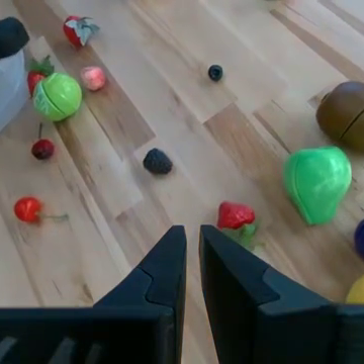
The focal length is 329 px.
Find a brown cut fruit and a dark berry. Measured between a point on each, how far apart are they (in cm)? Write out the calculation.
Brown cut fruit: pixel (361, 116), depth ≈ 24.9 cm
Dark berry: pixel (157, 161), depth ≈ 30.7 cm
Difference across the image ≈ 16.0 cm
Depth difference = 30.7 − 24.9 = 5.8 cm
Straight-line distance = √(difference across the image² + depth difference²) = √(16.0² + 5.8²) = 17.0 cm
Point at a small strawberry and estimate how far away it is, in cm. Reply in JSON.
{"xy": [236, 215], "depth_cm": 26.2}
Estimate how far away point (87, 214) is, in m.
0.324
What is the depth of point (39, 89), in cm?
34.5
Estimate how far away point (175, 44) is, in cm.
37.0
